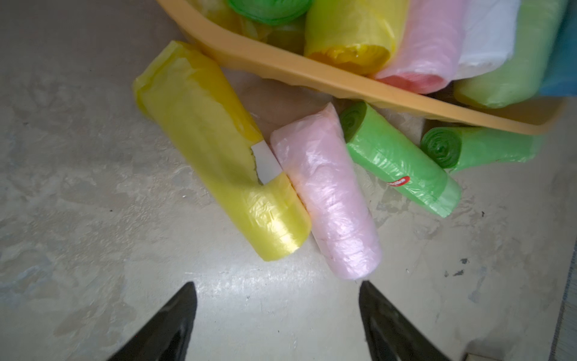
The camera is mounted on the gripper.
For the arm to point straight at the yellow roll seen at 219,156, its up/down shift in the gripper's own frame is 1.8 in up.
For the arm to point straight at the pink roll seen at 327,194, its up/down shift in the gripper's own frame is 0.5 in up.
The estimated depth of the yellow roll seen at 219,156 from the camera is 4.5 in.
In the left-right direction, the yellow roll seen at 219,156 is displaced from the claw by 1.3 in to the left.
Measured sideways from the fingers, the position of the pink roll seen at 327,194 is 1.4 in to the right.
Measured along the approach axis, the fingertips are short of the pink roll seen at 327,194 by 2.4 in.
